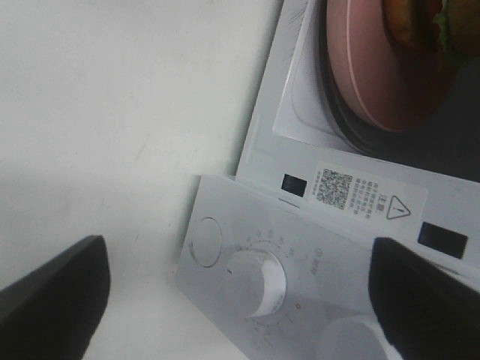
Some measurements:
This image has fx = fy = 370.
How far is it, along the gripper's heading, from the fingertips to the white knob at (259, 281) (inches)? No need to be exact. approximately 3 inches
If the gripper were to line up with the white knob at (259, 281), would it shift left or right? right
